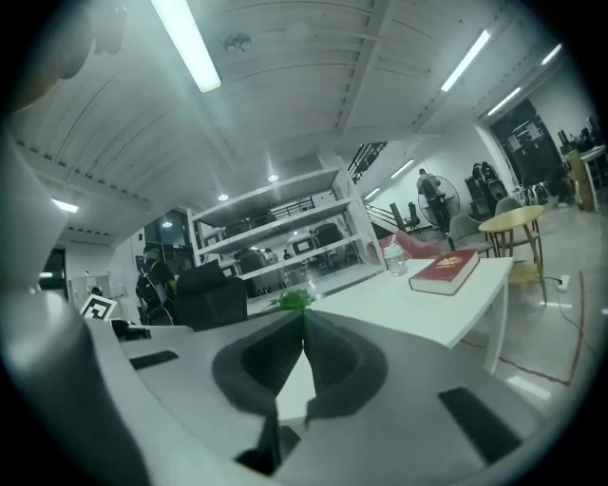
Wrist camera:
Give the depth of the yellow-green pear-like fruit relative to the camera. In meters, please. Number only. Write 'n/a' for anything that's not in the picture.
n/a
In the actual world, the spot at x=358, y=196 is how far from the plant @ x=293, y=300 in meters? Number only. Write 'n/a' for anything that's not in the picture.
1.46
